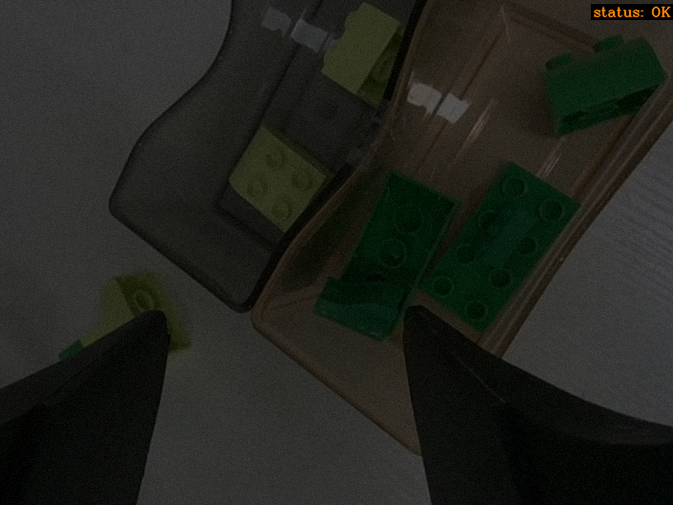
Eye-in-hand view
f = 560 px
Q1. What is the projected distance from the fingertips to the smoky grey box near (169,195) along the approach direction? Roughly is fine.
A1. approximately 4 in

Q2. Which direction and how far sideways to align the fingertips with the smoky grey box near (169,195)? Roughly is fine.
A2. left 2 in

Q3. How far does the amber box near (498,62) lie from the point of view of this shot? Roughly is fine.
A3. approximately 9 in

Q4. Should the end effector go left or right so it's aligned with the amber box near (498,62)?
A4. right

